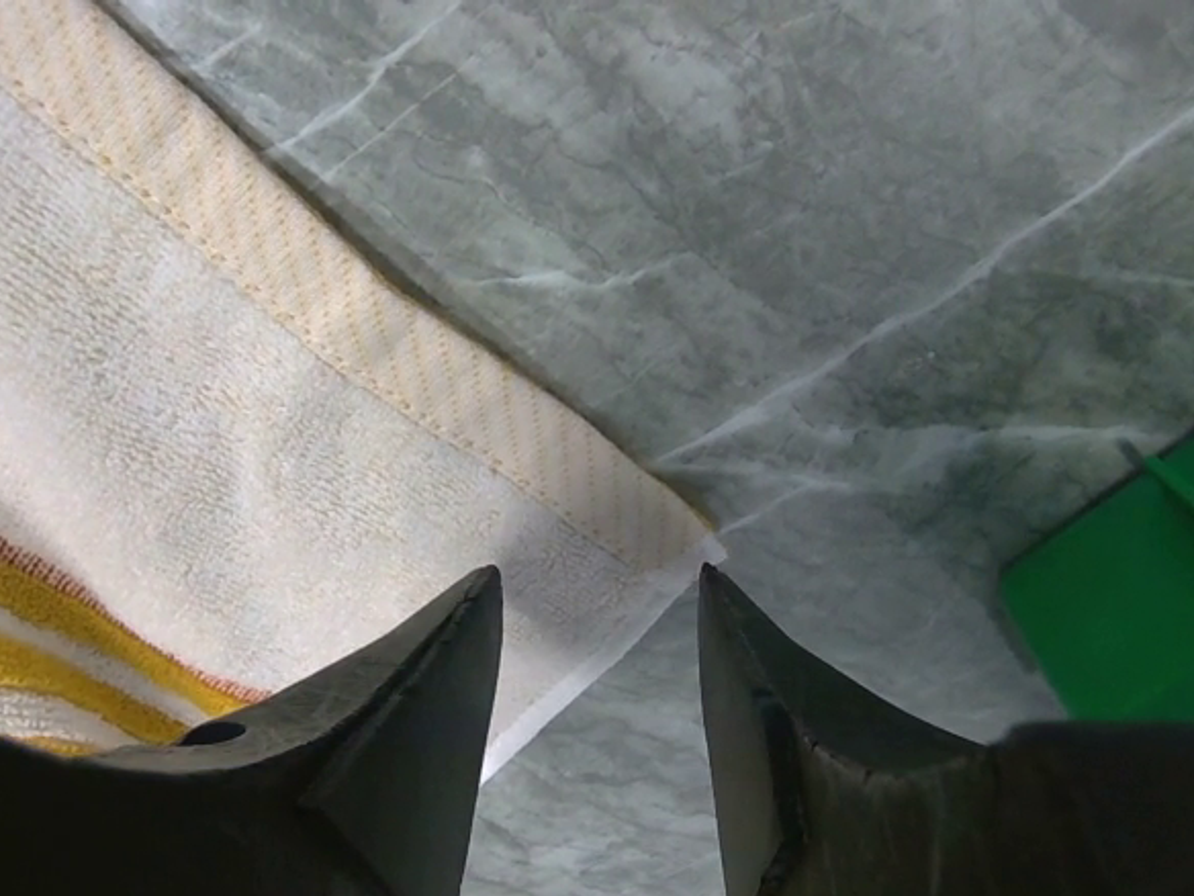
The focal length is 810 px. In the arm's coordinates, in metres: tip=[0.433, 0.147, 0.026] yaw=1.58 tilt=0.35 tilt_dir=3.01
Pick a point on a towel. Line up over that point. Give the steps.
Towel: at (234, 455)
Where the gripper would land: (596, 553)
Gap right in the image ≈ -0.063 m
Gap up in the image ≈ 0.026 m
Image right, in the arm's axes = (cos(yaw), sin(yaw)) = (cos(1.58), sin(1.58)) = (-0.009, 1.000)
Image up, in the arm's axes = (-sin(yaw), cos(yaw)) = (-1.000, -0.009)
Move = gap right × image right + gap up × image up = -0.063 × (-0.009, 1.000) + 0.026 × (-1.000, -0.009) = (-0.025, -0.063) m
Target = tip + move = (0.433, 0.147) + (-0.025, -0.063) = (0.408, 0.084) m
Distance to move = √((-0.025)² + (-0.063)²) = 0.068 m
Lined up already (within 0.02 m)? 0.068 ≥ 0.02, so no
